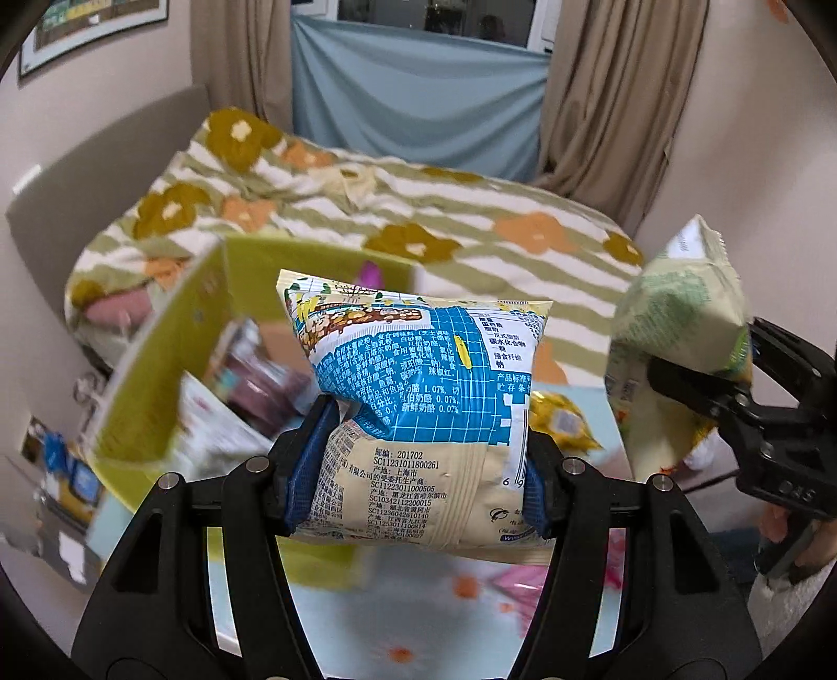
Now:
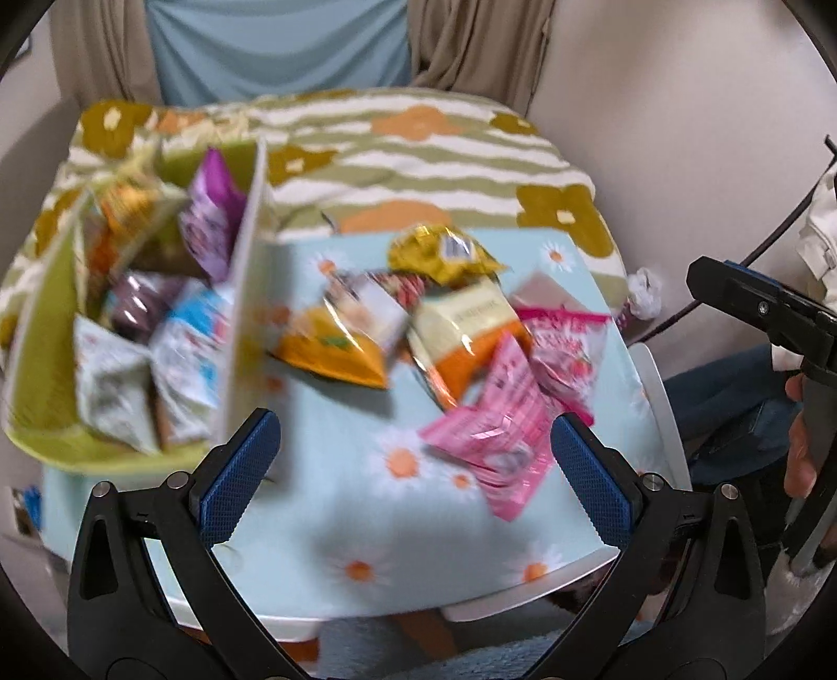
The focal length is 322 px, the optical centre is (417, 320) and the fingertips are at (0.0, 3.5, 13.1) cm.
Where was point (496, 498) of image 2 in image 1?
[526, 625]
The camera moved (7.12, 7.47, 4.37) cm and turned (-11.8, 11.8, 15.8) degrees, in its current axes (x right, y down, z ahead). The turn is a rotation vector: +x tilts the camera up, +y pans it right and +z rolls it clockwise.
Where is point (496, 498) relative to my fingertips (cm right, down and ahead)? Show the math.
Match in image 1: (526, 625)
Lens distortion: too large to triangulate
Estimated depth ≈ 22.7 cm
Right of the camera ≈ 6.4 cm
Down from the camera ≈ 14.5 cm
Offset = (right, down, depth) - fingertips = (6.4, 14.5, 22.7) - (0.0, 3.5, 13.1) = (6.4, 11.0, 9.6) cm
Between the fingers? no
